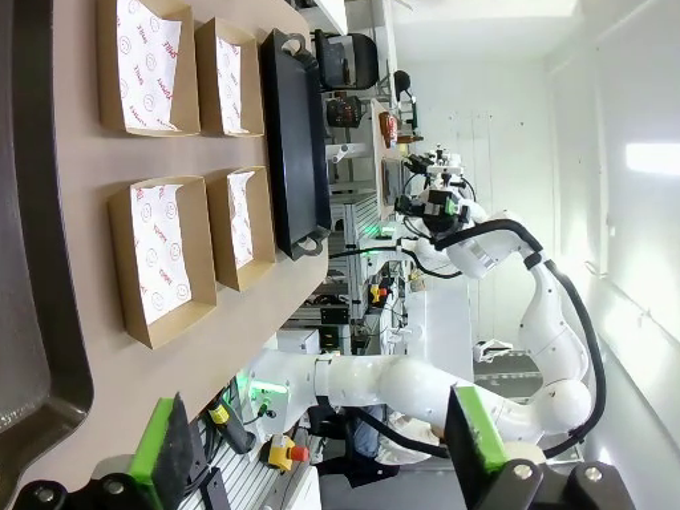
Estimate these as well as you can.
Prompt: How much distance separates the camera from pixel (292,377)?
(1) 60.3 cm
(2) 99.1 cm
Response: 2

Prompt: How far into the scene is pixel (496,145), counting from the camera?
(1) 433.2 cm
(2) 216.5 cm
Response: 1

Prompt: Give the depth of pixel (557,31) relative to the camera.
(1) 373.7 cm
(2) 190.6 cm
Response: 1

Prompt: Find out if pixel (551,478) is farther than 12 cm from the camera
(1) No
(2) Yes
Response: 1

Prompt: For this image, determine the depth of pixel (150,364).
(1) 19.8 cm
(2) 29.0 cm
(3) 62.5 cm
(4) 42.6 cm
Response: 4

